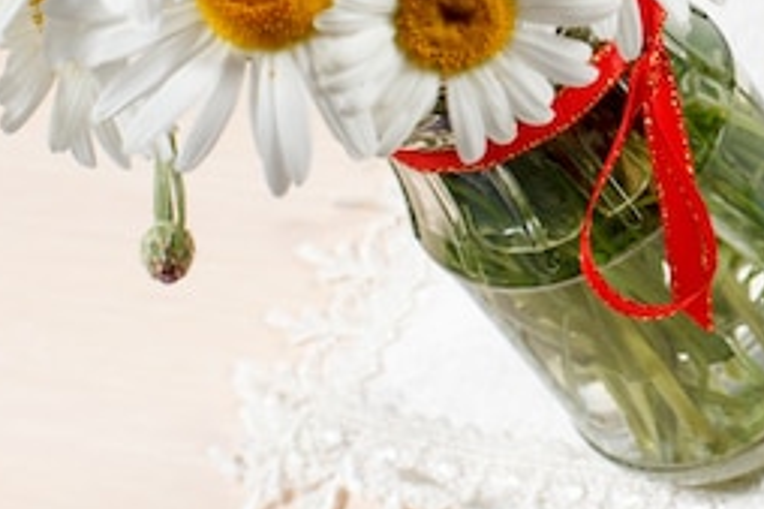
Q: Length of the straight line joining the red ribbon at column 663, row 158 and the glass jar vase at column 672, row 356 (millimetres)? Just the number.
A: 58
